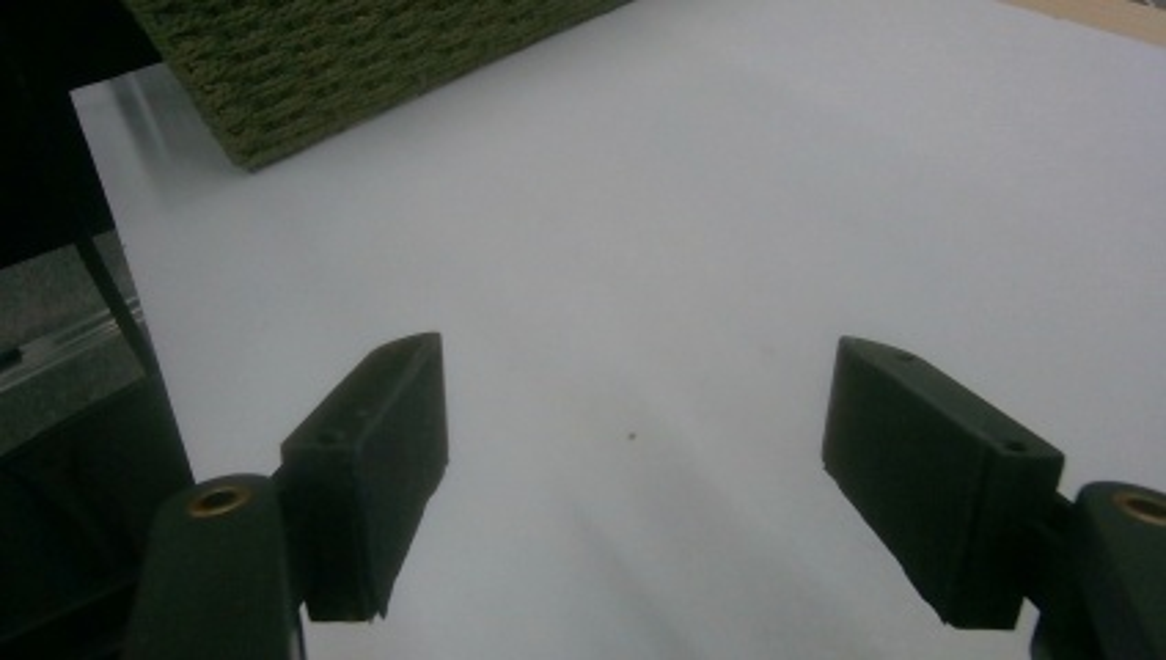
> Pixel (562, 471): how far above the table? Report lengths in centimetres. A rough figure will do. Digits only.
0
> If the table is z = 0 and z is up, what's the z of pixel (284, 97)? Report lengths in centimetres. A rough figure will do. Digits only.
3
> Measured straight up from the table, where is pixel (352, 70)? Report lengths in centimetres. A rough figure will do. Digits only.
3
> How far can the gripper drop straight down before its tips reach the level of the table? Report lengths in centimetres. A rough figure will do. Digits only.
9
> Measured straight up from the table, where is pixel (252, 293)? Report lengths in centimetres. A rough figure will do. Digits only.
0
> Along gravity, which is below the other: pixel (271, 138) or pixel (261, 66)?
pixel (271, 138)
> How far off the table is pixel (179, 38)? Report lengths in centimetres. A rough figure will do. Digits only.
7
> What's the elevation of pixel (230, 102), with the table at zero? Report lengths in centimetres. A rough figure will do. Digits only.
4
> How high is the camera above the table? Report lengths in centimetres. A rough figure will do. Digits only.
19
